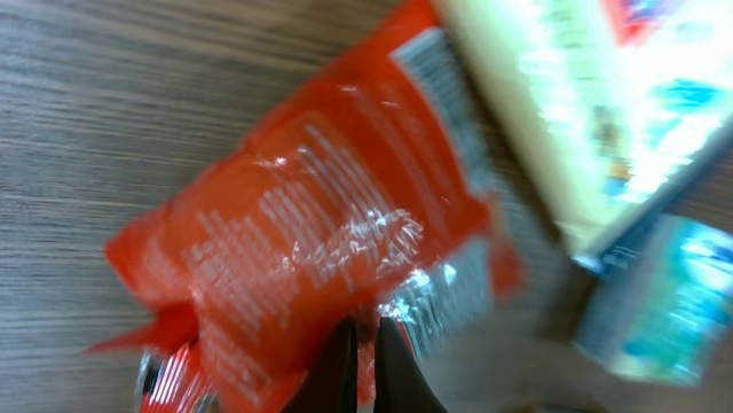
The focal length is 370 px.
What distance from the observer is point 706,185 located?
18.3cm

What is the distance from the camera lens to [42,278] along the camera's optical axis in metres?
0.106

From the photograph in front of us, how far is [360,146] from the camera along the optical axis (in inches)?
3.97

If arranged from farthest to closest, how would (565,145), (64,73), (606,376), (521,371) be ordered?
(606,376)
(521,371)
(565,145)
(64,73)

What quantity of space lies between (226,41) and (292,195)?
4.9 centimetres

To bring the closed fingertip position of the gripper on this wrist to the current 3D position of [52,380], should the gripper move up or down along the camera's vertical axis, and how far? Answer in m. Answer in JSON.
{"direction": "down", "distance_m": 0.020}

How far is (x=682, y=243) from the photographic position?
147 millimetres

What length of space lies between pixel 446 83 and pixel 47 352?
0.489 feet

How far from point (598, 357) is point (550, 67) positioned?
0.134 metres

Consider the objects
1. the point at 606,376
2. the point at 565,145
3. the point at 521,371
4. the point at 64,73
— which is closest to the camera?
the point at 64,73

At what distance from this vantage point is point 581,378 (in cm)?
19.1

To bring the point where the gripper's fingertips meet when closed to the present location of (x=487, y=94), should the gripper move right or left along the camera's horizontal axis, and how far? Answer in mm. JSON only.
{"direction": "right", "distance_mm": 40}

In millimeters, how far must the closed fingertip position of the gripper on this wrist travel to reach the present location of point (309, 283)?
21

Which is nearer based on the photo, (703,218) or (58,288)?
(58,288)

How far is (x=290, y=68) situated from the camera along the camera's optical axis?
4.40 inches

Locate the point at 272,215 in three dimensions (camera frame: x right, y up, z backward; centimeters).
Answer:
(-2.5, -0.2, -9.7)

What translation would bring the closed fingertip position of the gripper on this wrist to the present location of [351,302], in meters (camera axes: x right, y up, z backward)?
(-0.004, 0.006, -0.012)

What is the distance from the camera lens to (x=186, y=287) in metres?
0.098

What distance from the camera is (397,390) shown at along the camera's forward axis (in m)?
0.061

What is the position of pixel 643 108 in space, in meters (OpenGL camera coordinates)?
(0.095, 0.034, -0.127)

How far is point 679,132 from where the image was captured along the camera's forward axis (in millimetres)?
137

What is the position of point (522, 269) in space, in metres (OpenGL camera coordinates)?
(0.067, -0.027, -0.160)

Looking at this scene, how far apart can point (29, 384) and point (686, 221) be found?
23.8 cm

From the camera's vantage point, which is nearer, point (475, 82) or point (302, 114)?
point (302, 114)

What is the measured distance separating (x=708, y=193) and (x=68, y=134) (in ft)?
0.875

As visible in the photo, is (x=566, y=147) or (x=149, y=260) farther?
(x=566, y=147)

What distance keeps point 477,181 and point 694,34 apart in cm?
8.8
